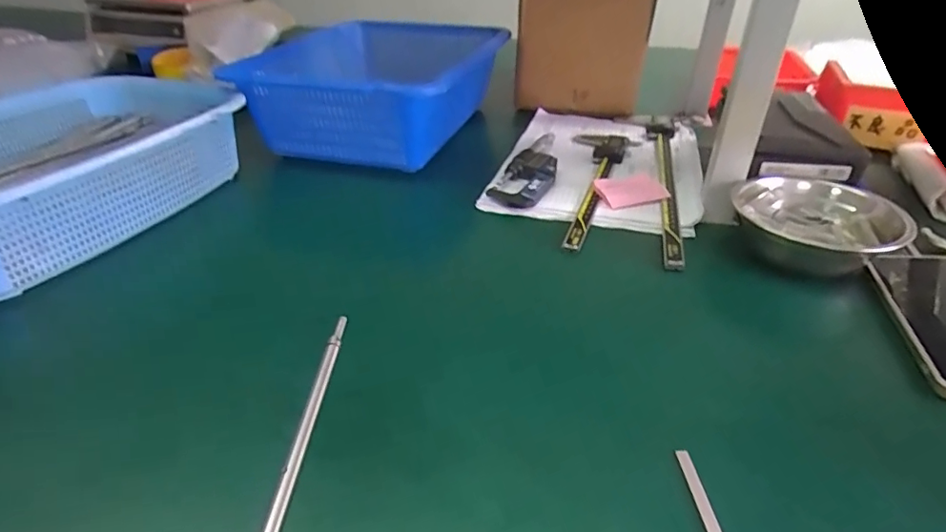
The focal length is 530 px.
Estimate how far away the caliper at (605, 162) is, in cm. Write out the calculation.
Edge pixels: (626, 136), (562, 247)
Physical span ≈ 14.1 cm
Span in the image = √((626 - 562)² + (247 - 136)²) = 128 px
Depth = focal length × physical span / span in the image = 530 × 14.1 / 128 = 58.4 cm
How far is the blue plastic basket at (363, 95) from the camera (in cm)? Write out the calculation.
Edge pixels: (213, 73), (489, 86)
Physical span ≈ 36.8 cm
Span in the image = √((489 - 213)² + (86 - 73)²) = 276 px
Depth = focal length × physical span / span in the image = 530 × 36.8 / 276 = 70.7 cm
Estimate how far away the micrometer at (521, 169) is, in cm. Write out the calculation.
Edge pixels: (554, 134), (498, 202)
Physical span ≈ 10.1 cm
Span in the image = √((554 - 498)² + (202 - 134)²) = 88 px
Depth = focal length × physical span / span in the image = 530 × 10.1 / 88 = 60.8 cm
